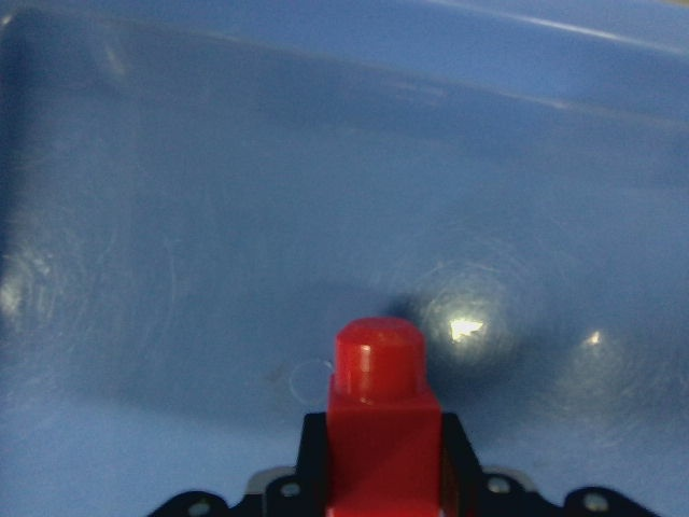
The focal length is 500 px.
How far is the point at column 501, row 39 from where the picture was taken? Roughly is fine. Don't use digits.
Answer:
sixteen centimetres
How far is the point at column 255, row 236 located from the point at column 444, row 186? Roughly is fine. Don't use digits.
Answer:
seven centimetres
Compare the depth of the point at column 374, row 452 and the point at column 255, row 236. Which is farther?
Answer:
the point at column 255, row 236
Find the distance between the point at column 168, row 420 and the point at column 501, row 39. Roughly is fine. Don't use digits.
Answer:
seventeen centimetres
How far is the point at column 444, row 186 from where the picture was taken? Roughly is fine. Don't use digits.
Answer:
eighteen centimetres
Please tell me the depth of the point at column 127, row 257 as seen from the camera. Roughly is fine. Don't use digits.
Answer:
seventeen centimetres
